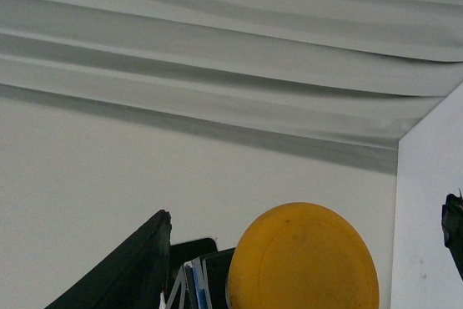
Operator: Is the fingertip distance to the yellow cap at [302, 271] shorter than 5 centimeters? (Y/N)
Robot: Y
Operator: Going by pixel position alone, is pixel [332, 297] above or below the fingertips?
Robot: below
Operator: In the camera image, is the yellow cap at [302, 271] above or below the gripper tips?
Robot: below
